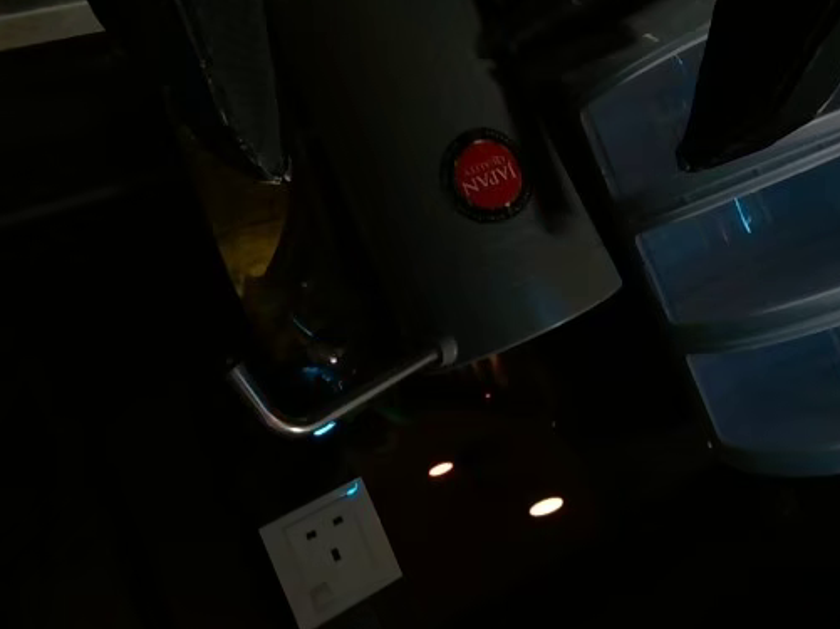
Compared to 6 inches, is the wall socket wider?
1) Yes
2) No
2
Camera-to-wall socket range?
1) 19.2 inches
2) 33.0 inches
1
